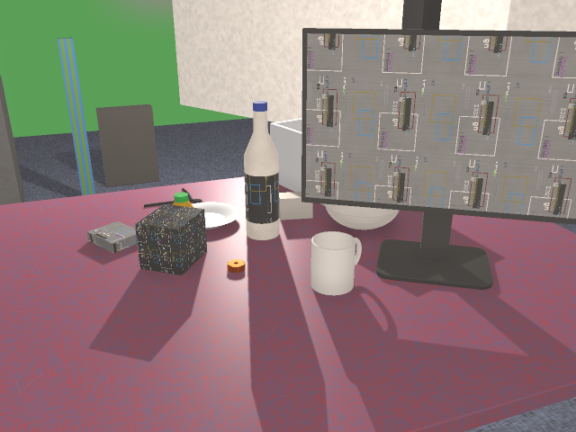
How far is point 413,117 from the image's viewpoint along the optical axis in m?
1.01

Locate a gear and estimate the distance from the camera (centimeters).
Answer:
(236, 265), 108.5 centimeters

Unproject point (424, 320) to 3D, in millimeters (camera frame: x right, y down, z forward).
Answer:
(231, 178, 927)

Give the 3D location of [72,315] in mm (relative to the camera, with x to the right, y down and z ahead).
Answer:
(-372, 172, 946)

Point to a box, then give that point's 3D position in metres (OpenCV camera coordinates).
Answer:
(113, 237), at (-0.377, 0.046, 1.187)

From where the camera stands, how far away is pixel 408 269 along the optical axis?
42.35 inches

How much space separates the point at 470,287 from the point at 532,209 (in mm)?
187

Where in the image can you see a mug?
(334,262)

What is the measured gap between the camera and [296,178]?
4.913 feet

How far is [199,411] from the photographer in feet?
2.39

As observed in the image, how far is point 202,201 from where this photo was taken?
1.45 m

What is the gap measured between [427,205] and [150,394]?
0.62 meters

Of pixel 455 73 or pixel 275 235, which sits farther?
pixel 275 235

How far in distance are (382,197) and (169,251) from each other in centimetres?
43.1

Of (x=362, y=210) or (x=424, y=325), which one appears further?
(x=362, y=210)

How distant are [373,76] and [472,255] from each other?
0.43m

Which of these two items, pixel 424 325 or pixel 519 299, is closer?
pixel 424 325

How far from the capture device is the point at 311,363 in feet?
2.70

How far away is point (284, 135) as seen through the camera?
1.50m

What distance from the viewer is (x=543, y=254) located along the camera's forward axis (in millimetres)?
1158
